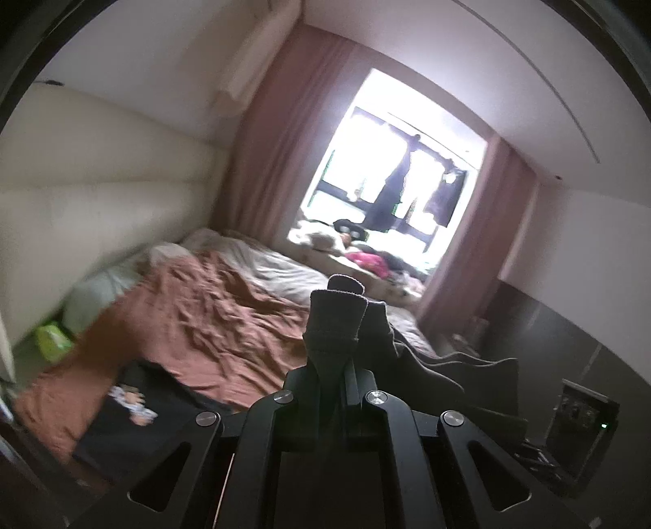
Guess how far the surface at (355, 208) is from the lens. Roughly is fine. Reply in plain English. 218 centimeters.
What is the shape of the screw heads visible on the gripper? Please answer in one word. Round
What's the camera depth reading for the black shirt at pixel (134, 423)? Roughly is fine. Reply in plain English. 33 centimeters or so.
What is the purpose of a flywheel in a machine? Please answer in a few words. To store rotational energy.
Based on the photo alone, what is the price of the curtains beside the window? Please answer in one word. Unknown
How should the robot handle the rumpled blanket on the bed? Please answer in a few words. Grasp an edge and lift gently.
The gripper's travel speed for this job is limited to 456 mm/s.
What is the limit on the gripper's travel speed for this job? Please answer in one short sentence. The gripper's travel speed is limited to 456 mm/s.
